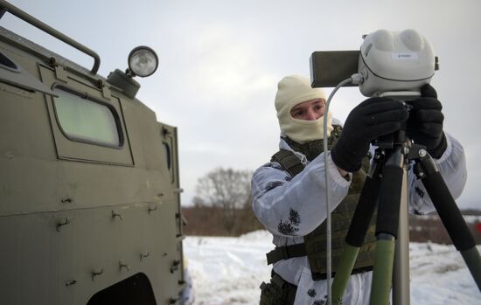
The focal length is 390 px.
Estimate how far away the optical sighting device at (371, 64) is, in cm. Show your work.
Opposite edges: (309, 63), (438, 63)
Actual size: about 38.9 cm
Size in the image = 438 - 309 = 129 px
Depth = focal length * actual size / size in the image = 390 * 38.9 / 129 = 117.6 cm
